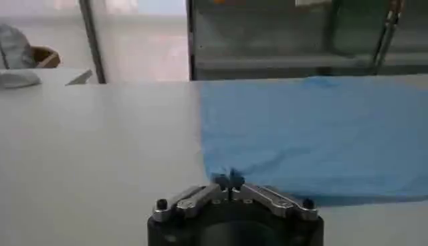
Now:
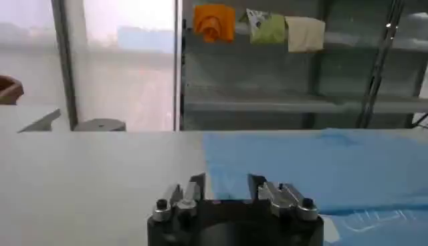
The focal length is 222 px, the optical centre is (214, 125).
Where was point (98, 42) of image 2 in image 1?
[117, 8]
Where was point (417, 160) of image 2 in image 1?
[382, 97]
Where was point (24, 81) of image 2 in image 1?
[58, 52]
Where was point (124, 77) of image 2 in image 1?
[143, 42]
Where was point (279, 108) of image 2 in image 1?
[286, 64]
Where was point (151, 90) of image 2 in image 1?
[168, 53]
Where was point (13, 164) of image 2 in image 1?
[66, 103]
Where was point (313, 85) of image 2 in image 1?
[328, 39]
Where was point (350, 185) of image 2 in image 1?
[307, 113]
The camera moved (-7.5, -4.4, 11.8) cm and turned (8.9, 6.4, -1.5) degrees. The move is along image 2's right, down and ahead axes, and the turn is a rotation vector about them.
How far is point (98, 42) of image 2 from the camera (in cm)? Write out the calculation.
In image 1: (117, 8)
Lens distortion: small
With the camera's turn undone = (117, 8) rotated by (-8.9, -6.4, 1.5) degrees = (96, 41)
Shift in x = 96 - 98 = -2 px, too small to triangulate
Depth by eye ≈ 141.8 cm
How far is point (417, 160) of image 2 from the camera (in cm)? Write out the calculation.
In image 1: (382, 97)
Lens distortion: small
With the camera's turn undone = (382, 97) rotated by (-8.9, -6.4, 1.5) degrees = (345, 136)
Shift in x = 345 - 417 = -72 px
Pixels from centre = 345 - 214 = 131 px
Depth = (focal length * move right - pixels from centre * move ahead) / shift = (222 * (-7.5) - 131 * 11.8) / (-72) = (-1665 - 1545.8) / (-72) = -3210.8 / (-72) = 44.6 cm
